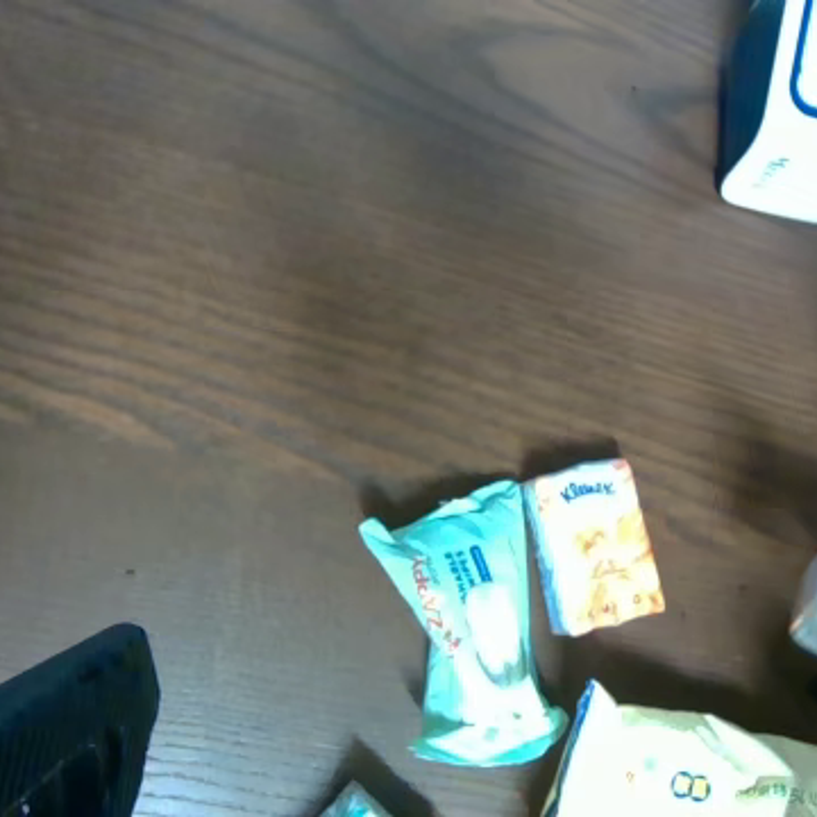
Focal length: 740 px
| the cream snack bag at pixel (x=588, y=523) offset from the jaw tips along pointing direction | 210 mm |
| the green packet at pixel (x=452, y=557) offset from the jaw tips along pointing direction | 185 mm |
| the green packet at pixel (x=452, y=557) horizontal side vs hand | left |
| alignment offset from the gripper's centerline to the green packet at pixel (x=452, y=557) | left by 20 mm / down by 123 mm |
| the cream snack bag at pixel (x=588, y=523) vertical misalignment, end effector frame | down by 123 mm |
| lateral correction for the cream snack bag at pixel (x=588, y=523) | right by 41 mm |
